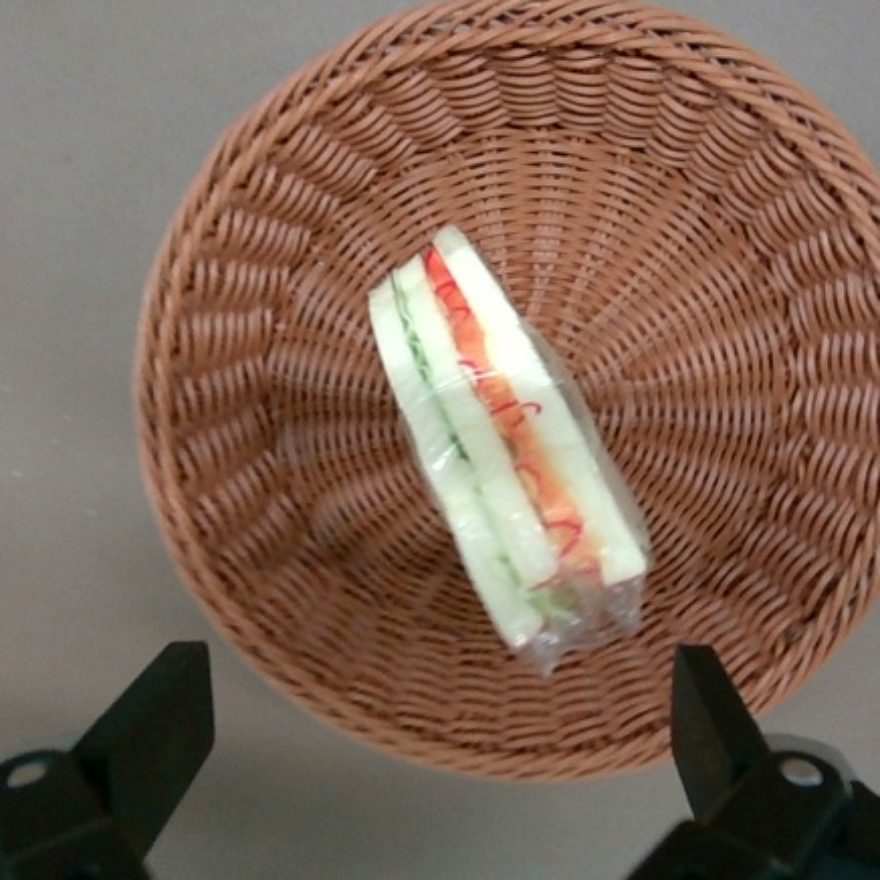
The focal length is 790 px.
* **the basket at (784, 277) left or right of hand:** right
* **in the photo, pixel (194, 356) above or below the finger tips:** above
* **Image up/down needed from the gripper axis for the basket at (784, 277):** up
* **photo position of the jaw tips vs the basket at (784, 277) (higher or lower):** lower
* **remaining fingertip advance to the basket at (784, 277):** 6.3 inches
